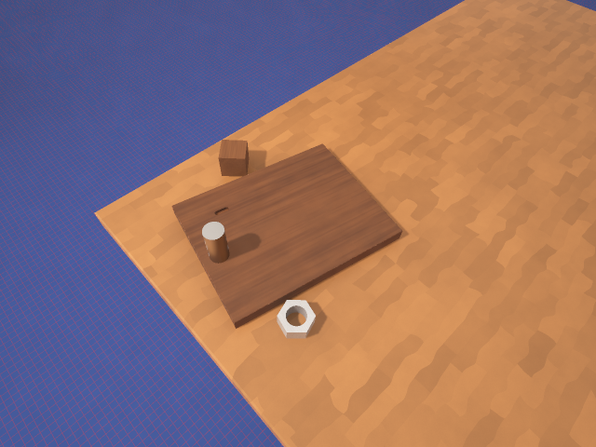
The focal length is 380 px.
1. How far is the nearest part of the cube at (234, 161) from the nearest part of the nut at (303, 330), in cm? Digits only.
18
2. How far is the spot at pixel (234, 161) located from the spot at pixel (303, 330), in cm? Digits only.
22
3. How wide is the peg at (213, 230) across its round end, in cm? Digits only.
2
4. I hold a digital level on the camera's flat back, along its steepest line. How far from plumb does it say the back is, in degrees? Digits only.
55
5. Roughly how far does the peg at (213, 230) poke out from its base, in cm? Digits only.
4
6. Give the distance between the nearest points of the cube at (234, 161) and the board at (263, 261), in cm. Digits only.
1
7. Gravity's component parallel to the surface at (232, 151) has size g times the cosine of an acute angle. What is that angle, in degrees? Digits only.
90
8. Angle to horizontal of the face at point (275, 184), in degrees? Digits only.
0
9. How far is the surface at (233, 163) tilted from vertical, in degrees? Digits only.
1
